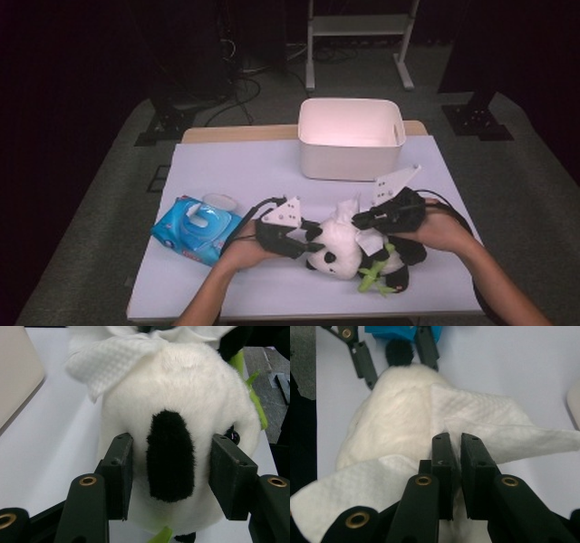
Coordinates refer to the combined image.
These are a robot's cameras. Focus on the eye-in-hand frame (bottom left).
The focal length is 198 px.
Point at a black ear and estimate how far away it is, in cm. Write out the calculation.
Pixel: (170, 455)
Endpoints: (147, 457), (192, 455)
Size in pixels = √((192 − 147)² + (457 − 455)²) = 45 px
Physical size ≈ 2.1 cm
Depth = focal length × physical size ÷ size in pixels = 198 × 2.1 ÷ 45 = 9.2 cm
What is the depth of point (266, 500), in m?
0.058
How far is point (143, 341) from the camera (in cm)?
9.5
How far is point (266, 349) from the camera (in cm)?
153.3
